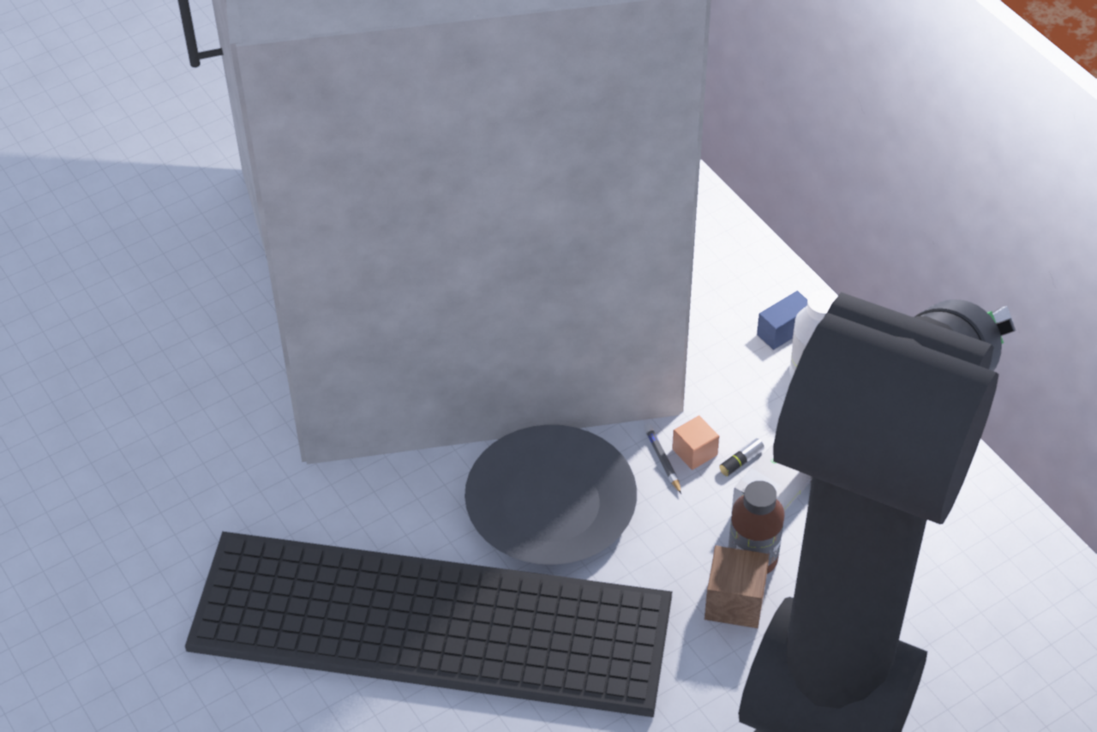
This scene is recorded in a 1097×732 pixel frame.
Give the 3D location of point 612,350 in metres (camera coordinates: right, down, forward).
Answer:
(0.061, -0.015, 1.941)

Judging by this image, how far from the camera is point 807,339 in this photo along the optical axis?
200.1cm

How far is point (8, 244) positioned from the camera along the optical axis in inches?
86.44

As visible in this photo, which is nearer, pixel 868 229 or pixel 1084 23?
pixel 868 229

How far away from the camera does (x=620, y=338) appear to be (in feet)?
6.328

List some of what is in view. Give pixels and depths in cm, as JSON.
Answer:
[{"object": "keyboard", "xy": [434, 623], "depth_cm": 186.1}, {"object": "block", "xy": [780, 320], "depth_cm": 206.9}]

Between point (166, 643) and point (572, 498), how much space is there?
1.342 feet

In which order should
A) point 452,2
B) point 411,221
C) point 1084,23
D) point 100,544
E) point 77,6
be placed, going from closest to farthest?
point 452,2 → point 411,221 → point 100,544 → point 77,6 → point 1084,23

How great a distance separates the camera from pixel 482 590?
188.4 cm

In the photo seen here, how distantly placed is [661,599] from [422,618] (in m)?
0.221

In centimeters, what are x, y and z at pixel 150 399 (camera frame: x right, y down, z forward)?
(-40.5, 3.4, 205.6)

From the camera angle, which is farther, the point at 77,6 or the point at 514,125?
the point at 77,6

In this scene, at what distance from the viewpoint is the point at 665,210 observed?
5.916ft

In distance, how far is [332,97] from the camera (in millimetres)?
1639

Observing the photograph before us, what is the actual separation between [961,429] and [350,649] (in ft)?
2.444

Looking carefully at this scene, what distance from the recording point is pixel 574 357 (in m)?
1.941

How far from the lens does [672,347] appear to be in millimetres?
1952

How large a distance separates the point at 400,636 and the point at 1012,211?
34.89 inches
